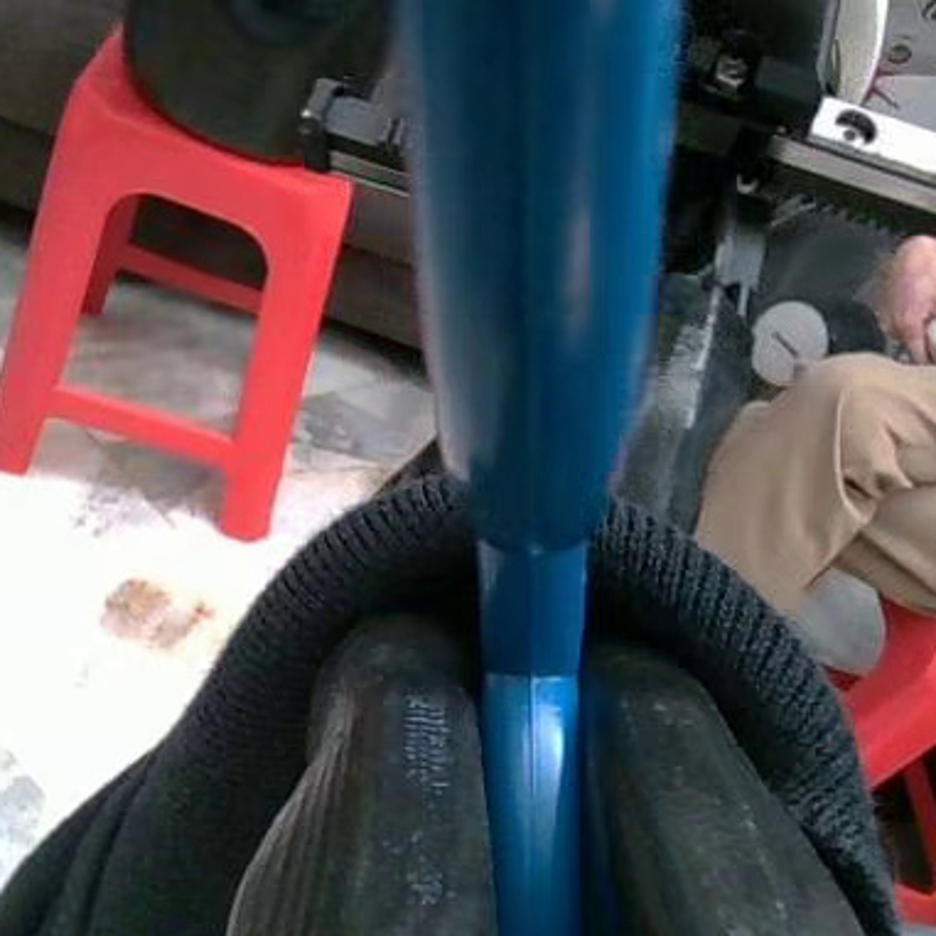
Input: Before the grasp: does the stool leg located at column 70, row 219 fit within a 6 inches grip aperture?
Output: yes
Input: I'm trying to figure out if the blue shaft located at column 546, row 97 or the red plastic stool located at column 119, row 153 is closer to the camera. Which?
Output: blue shaft
Input: What's the distance to the stool leg located at column 70, row 219 from the camera position in inches?
Output: 38.2
